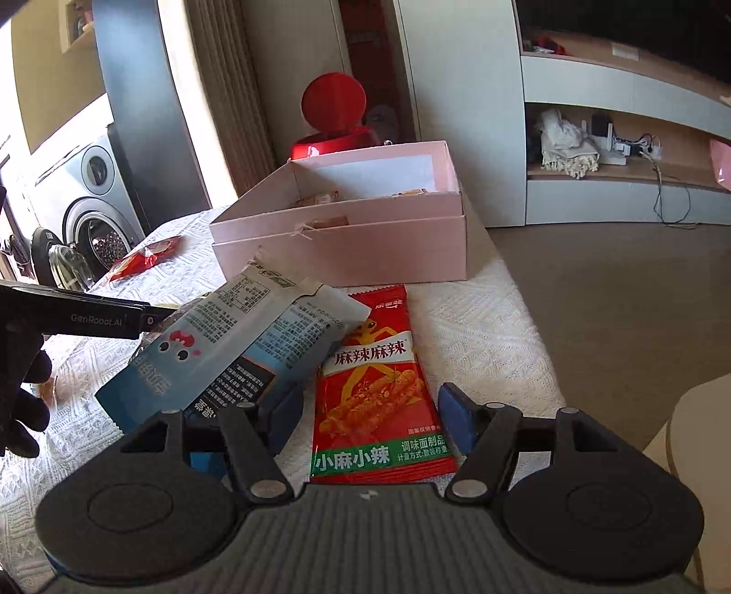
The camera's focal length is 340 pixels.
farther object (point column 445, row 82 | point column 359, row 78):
Point column 359, row 78.
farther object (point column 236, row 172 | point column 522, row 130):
Point column 522, row 130.
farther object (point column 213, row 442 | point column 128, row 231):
Point column 128, row 231.
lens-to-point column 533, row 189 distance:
1280 millimetres.
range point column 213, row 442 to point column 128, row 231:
1280 millimetres.
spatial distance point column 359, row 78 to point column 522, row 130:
746 millimetres.
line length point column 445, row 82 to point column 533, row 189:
582 millimetres.
